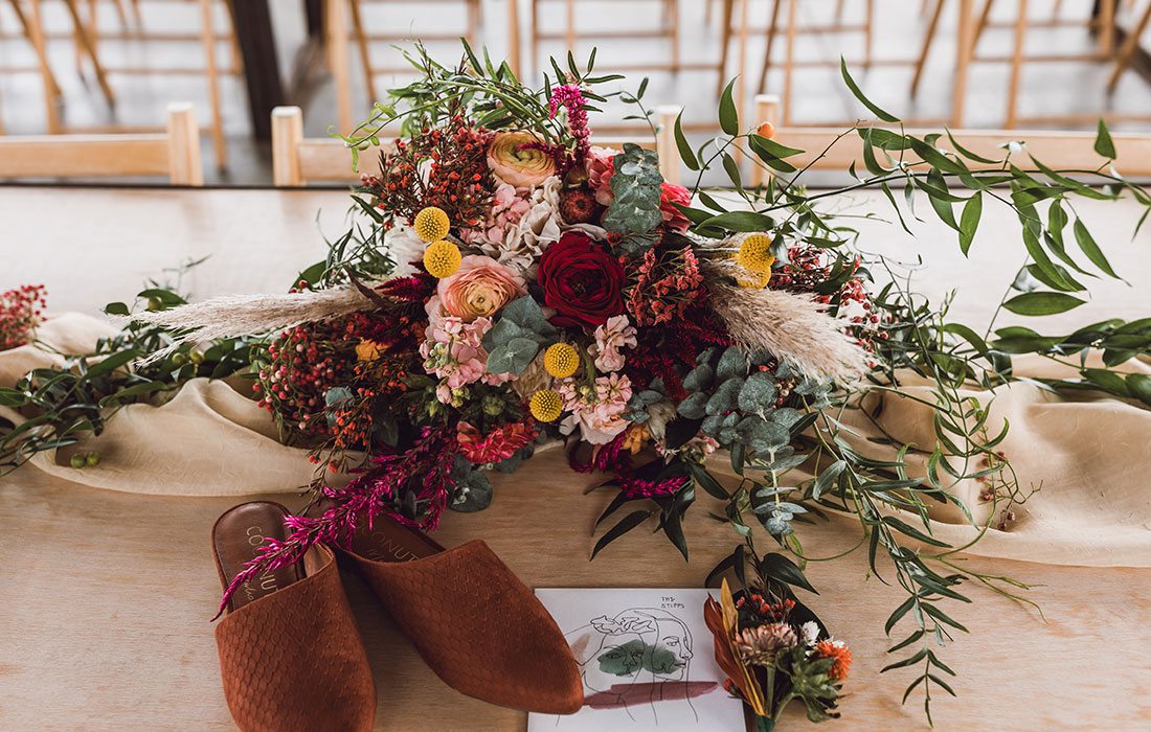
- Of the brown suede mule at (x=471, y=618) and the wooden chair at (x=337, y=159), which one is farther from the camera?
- the wooden chair
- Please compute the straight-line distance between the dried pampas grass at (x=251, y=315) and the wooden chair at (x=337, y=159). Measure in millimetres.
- roughly 624 millimetres
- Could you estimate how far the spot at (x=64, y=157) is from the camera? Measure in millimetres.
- roughly 1742 millimetres
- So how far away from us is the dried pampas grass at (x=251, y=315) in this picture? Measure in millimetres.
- roughly 1161 millimetres
